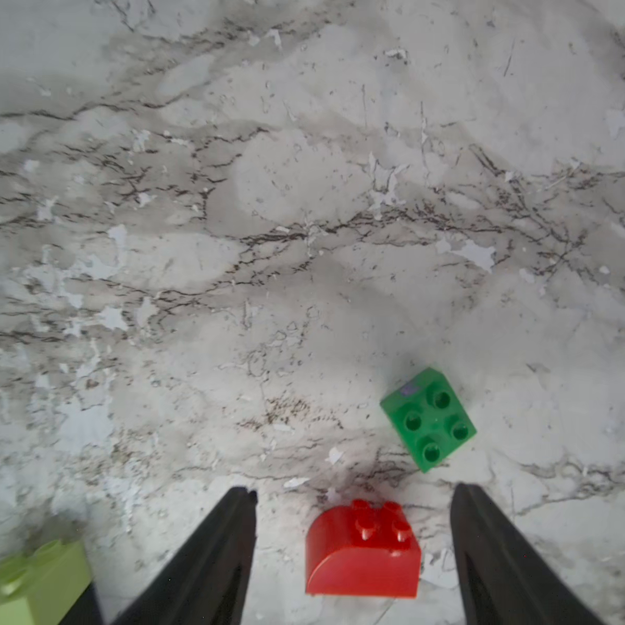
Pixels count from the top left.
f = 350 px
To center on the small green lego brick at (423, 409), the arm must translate right.
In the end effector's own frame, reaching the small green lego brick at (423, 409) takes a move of 3.5 cm right, 2.1 cm down and 6.2 cm forward.
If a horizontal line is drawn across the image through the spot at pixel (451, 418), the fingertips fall below it.
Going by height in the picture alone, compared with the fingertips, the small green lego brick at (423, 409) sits higher.
